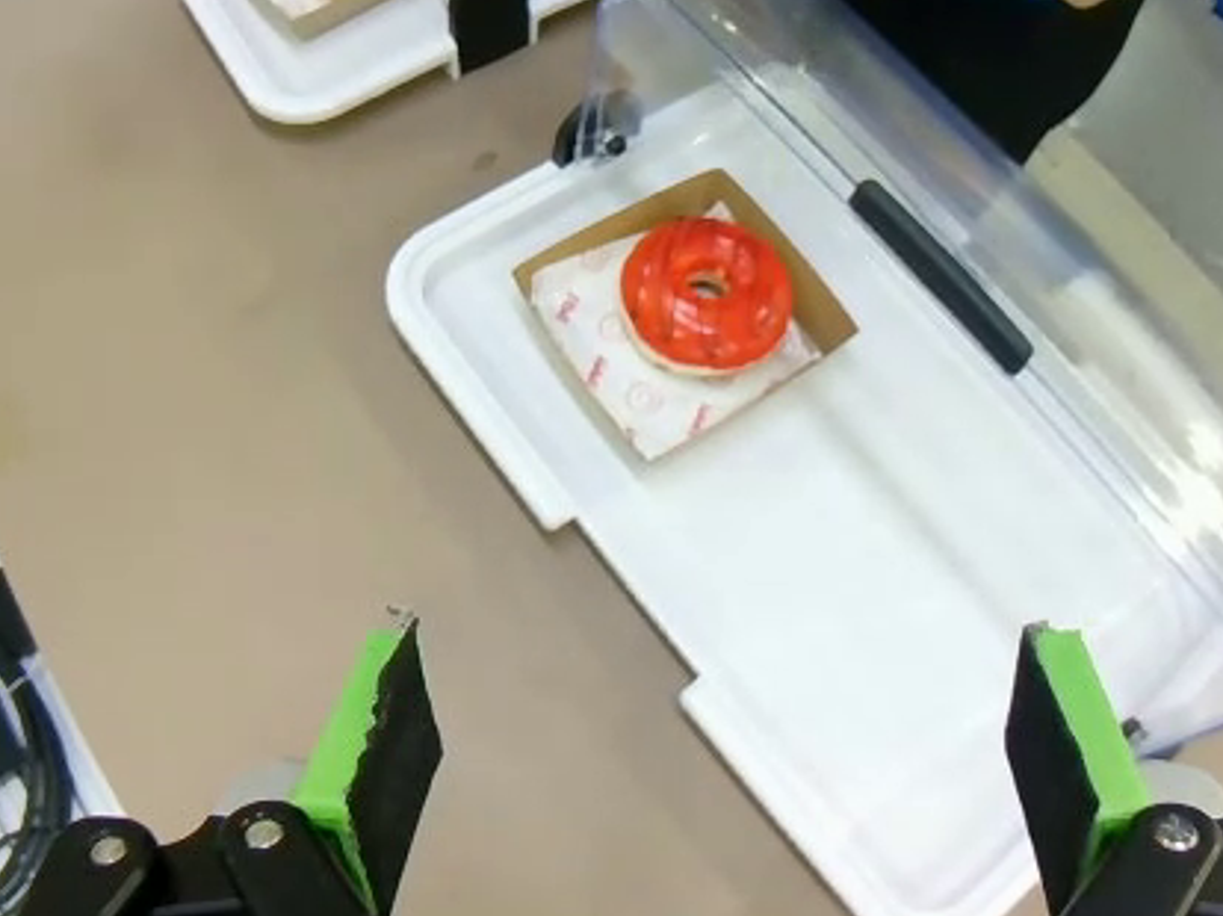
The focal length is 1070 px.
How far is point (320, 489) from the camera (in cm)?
51.9
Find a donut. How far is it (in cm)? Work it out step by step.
Position in the image: (707, 296)
Edges: (621, 296), (793, 296)
Size in pixels = 793 - 621 = 172 px
Actual size: about 9.1 cm
Depth = focal length * actual size / size in pixels = 1070 * 9.1 / 172 = 56.6 cm
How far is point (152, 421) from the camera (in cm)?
52.0
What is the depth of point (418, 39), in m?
0.645
